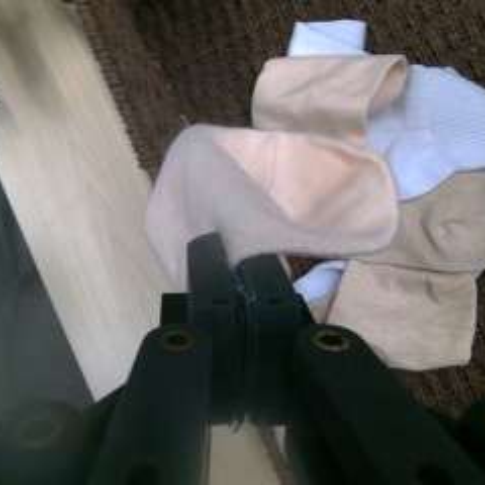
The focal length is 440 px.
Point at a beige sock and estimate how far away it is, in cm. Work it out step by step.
Position in the image: (318, 93)
Edges: (253, 100), (393, 100)
Size in pixels = 393 - 253 = 140 px
Physical size ≈ 8.4 cm
Depth = focal length · physical size / size in pixels = 440 · 8.4 / 140 = 26.4 cm
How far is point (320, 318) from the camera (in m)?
0.286
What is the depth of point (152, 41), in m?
0.327
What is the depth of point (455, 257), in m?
0.257
